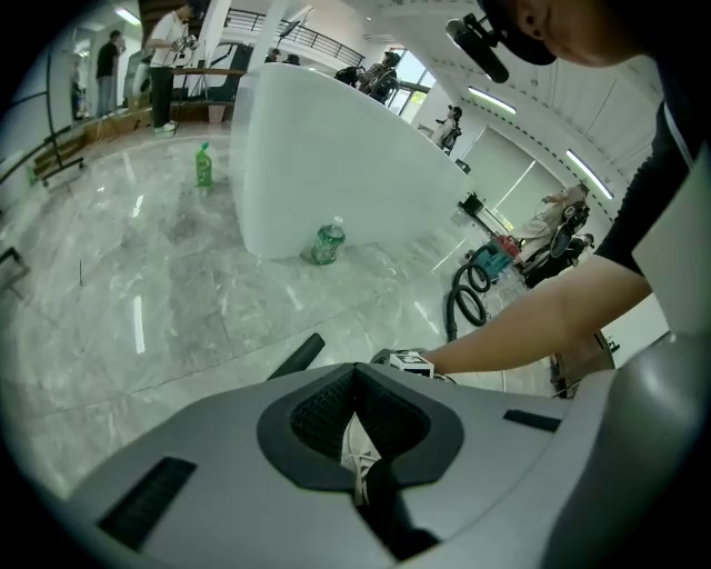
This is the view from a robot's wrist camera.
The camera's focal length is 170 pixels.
From where the picture was taken, the white counter at (332,167) is about 42.4 centimeters away.
Along the camera's viewing axis, the surface at (307,129) is 30.0 centimeters out.
The scene depth at the coiled hose at (468,299) is 106.1 centimeters.
